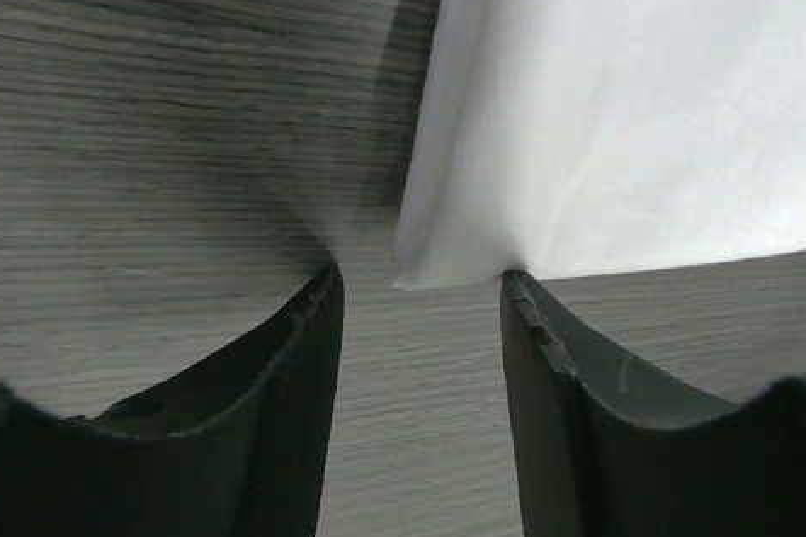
How far past the fingertips, in the pointing direction, is the white cloth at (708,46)? In centimeters, please.
=> 3.1 cm.
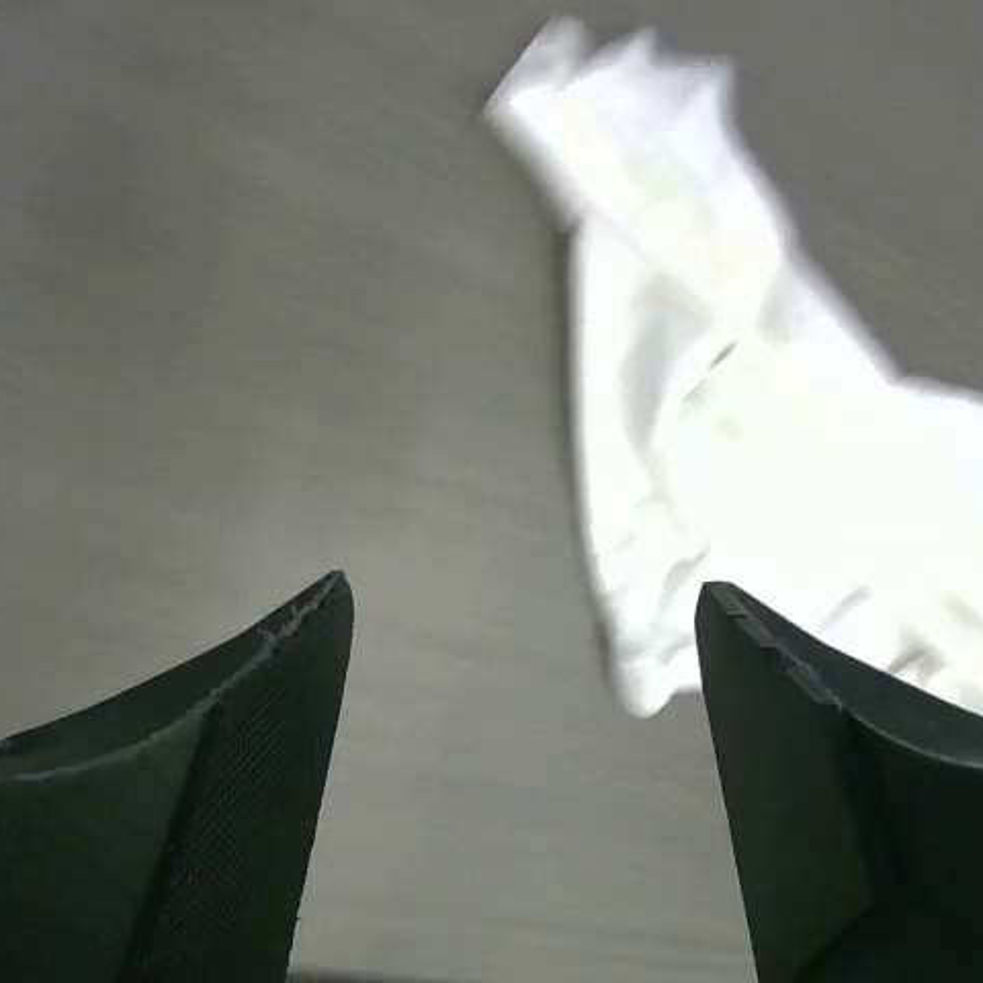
How far past the fingertips, in the pointing direction, is the white cloth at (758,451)? In centimeters, please.
=> 19.7 cm.
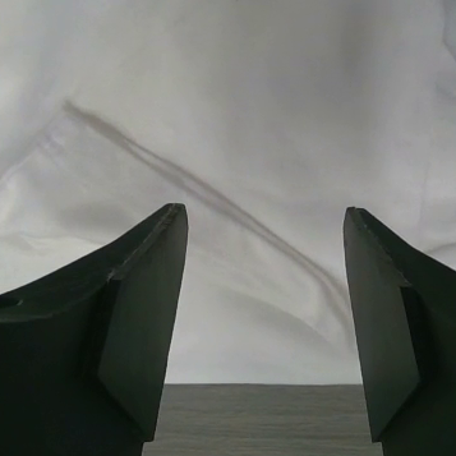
How far past the fingertips, in the pointing direction, is the white cloth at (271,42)? In centimeters, please.
=> 6.6 cm.
